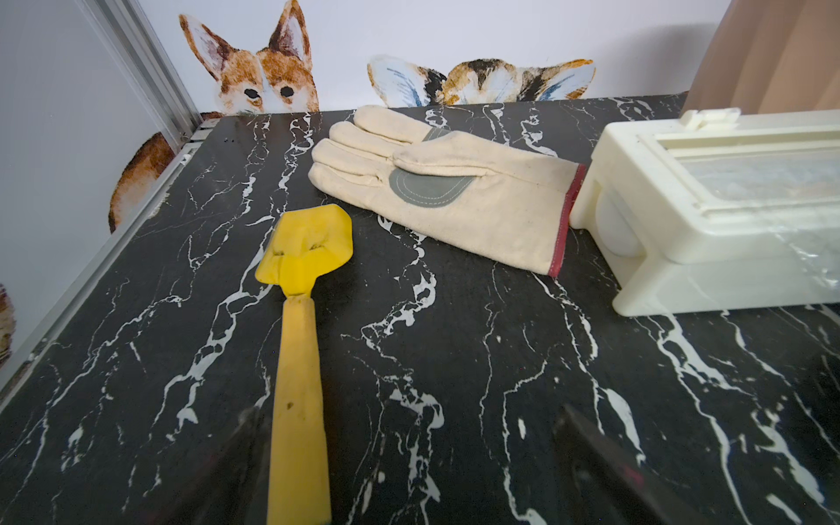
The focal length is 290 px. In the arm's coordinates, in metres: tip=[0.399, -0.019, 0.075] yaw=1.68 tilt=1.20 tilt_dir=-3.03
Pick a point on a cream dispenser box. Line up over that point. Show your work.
Cream dispenser box: pixel (727, 204)
Spot straight below the gripper: (414, 462)
Gap right in the picture ≈ 0.144 m
Gap up in the picture ≈ 0.079 m
Picture right, in the arm's axes = (cos(yaw), sin(yaw)) = (cos(1.68), sin(1.68)) = (-0.109, 0.994)
Picture up, in the arm's axes = (-sin(yaw), cos(yaw)) = (-0.994, -0.109)
Move = gap right × picture right + gap up × picture up = 0.144 × (-0.109, 0.994) + 0.079 × (-0.994, -0.109) = (-0.094, 0.135) m
Target = tip + move = (0.399, -0.019) + (-0.094, 0.135) = (0.305, 0.116) m
Distance to move = √((-0.094)² + 0.135²) = 0.165 m
Already lined up (within 0.02 m)? 0.165 ≥ 0.02, so no
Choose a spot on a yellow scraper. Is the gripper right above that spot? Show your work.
Yellow scraper: pixel (300, 363)
Spot straight below the gripper: (414, 462)
Gap right in the picture ≈ -0.056 m
Gap up in the picture ≈ 0.034 m
Picture right, in the arm's axes = (cos(yaw), sin(yaw)) = (cos(1.68), sin(1.68)) = (-0.109, 0.994)
Picture up, in the arm's axes = (-sin(yaw), cos(yaw)) = (-0.994, -0.109)
Move = gap right × picture right + gap up × picture up = -0.056 × (-0.109, 0.994) + 0.034 × (-0.994, -0.109) = (-0.028, -0.059) m
Target = tip + move = (0.399, -0.019) + (-0.028, -0.059) = (0.371, -0.078) m
Distance to move = √((-0.028)² + (-0.059)²) = 0.065 m
Lined up (within 0.02 m)? 0.065 ≥ 0.02, so no
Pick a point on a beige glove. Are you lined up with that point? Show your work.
Beige glove: pixel (454, 195)
Spot straight below the gripper: (414, 462)
Gap right in the picture ≈ 0.037 m
Gap up in the picture ≈ 0.180 m
Picture right, in the arm's axes = (cos(yaw), sin(yaw)) = (cos(1.68), sin(1.68)) = (-0.109, 0.994)
Picture up, in the arm's axes = (-sin(yaw), cos(yaw)) = (-0.994, -0.109)
Move = gap right × picture right + gap up × picture up = 0.037 × (-0.109, 0.994) + 0.180 × (-0.994, -0.109) = (-0.183, 0.017) m
Target = tip + move = (0.399, -0.019) + (-0.183, 0.017) = (0.216, -0.002) m
Distance to move = √((-0.183)² + 0.017²) = 0.184 m
Lined up (within 0.02 m)? 0.184 ≥ 0.02, so no
